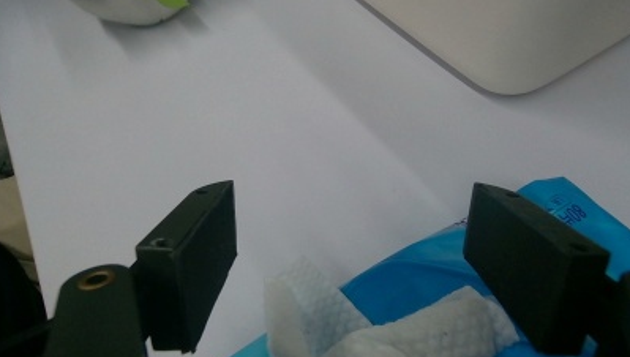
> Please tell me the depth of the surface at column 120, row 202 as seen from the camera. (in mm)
241 millimeters
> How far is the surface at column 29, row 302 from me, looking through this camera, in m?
0.319 meters
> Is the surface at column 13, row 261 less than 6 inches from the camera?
no
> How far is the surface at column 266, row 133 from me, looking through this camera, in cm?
25.5 centimeters
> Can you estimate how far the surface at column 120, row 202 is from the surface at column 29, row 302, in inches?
7.1 inches
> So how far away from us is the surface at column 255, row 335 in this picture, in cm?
18.3 centimeters
